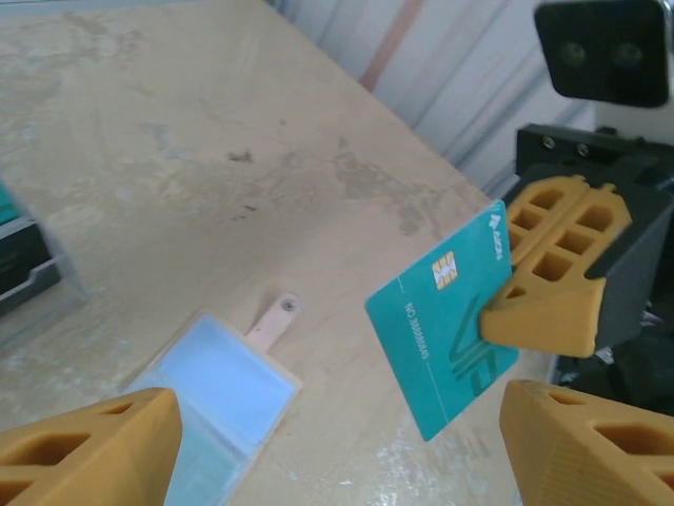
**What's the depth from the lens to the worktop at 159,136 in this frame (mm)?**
432

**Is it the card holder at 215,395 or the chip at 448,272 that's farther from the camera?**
card holder

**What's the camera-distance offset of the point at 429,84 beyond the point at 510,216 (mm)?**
542

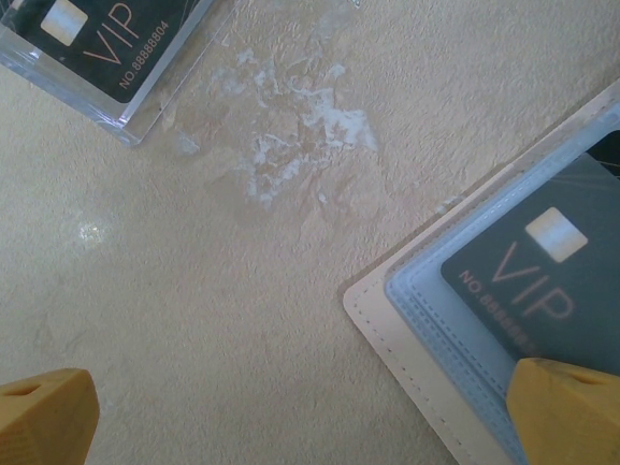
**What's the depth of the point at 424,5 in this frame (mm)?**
125

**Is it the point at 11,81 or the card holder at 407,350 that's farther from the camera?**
point at 11,81

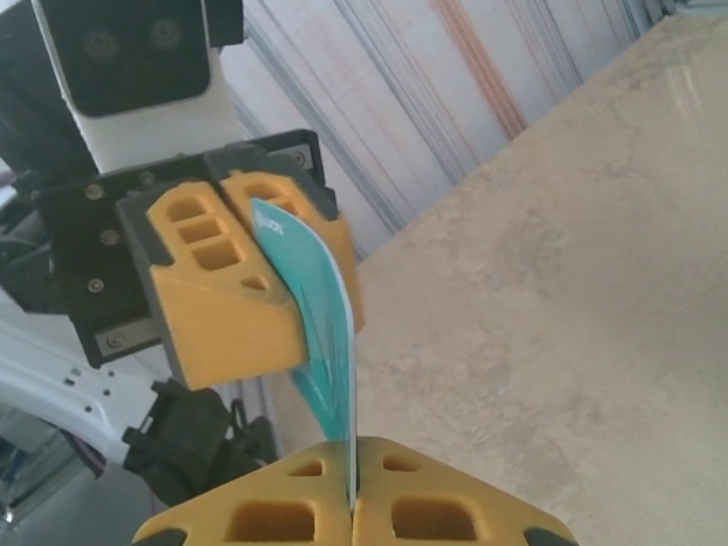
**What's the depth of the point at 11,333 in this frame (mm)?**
417

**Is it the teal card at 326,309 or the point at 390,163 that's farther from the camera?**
point at 390,163

